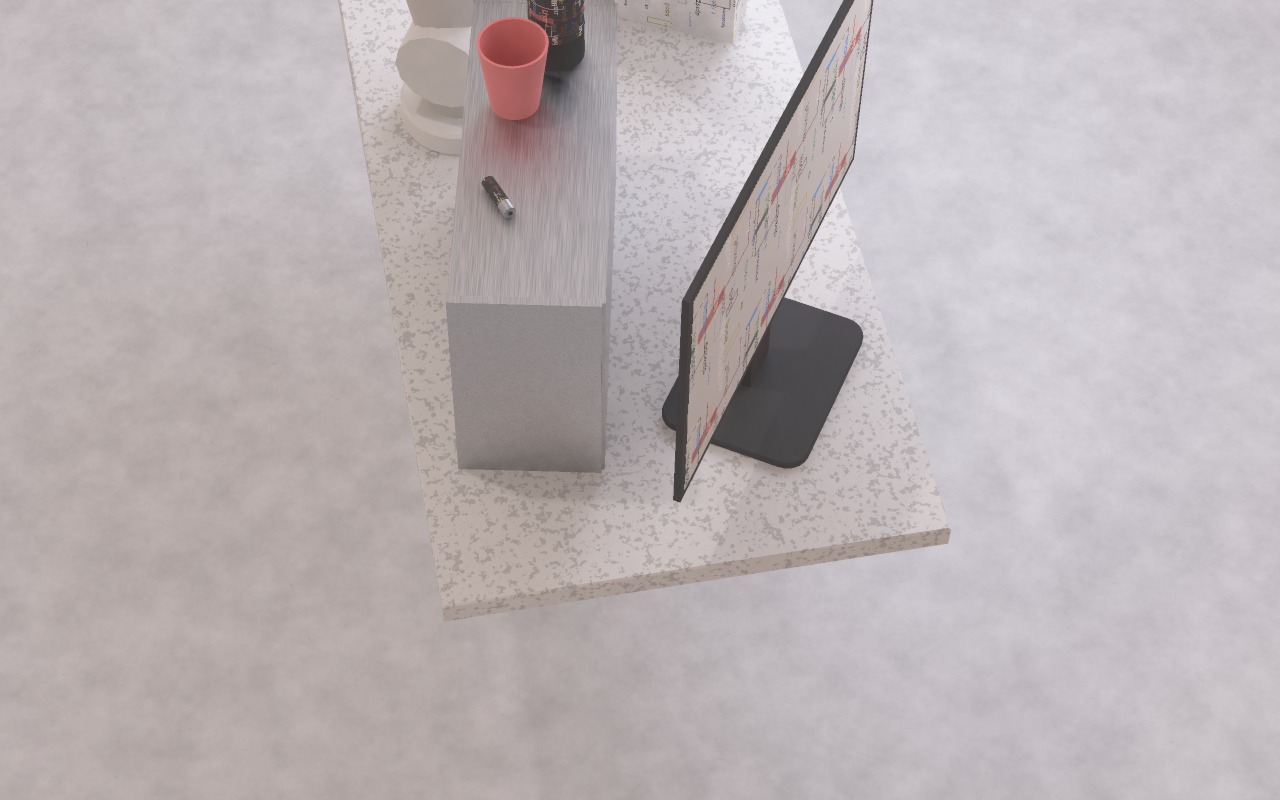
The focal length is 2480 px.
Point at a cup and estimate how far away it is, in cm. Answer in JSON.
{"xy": [513, 65], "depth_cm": 260.5}
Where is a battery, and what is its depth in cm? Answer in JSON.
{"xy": [498, 196], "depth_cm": 251.3}
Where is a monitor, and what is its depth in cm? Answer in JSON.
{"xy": [736, 301], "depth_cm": 246.1}
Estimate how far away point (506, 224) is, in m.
2.508
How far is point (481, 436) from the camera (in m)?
2.621
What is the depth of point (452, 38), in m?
2.814
